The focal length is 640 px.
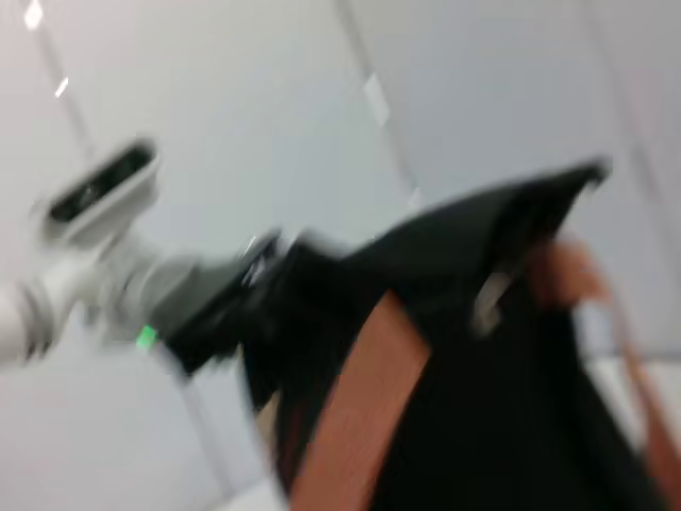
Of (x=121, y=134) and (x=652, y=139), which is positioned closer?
(x=652, y=139)

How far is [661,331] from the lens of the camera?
66.0 cm

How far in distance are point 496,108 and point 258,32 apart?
0.357 metres

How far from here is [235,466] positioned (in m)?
0.876

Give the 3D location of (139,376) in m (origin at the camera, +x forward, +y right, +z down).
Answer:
(0.833, -0.267, 0.153)

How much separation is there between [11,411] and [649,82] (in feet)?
2.558

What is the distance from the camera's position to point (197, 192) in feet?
2.817

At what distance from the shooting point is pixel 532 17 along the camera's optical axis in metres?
0.638

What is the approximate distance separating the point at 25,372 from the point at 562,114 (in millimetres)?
684

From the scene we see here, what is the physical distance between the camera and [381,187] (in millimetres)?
937

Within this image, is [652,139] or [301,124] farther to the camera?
[301,124]

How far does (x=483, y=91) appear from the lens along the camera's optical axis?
0.732 m

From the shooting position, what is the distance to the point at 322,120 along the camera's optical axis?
0.912 meters

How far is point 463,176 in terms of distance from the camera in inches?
32.22

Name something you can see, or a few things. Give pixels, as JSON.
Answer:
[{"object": "bag", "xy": [500, 405]}]

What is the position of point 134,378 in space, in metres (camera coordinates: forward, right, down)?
(0.831, -0.273, 0.156)

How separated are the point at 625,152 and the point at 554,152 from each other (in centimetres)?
8.3
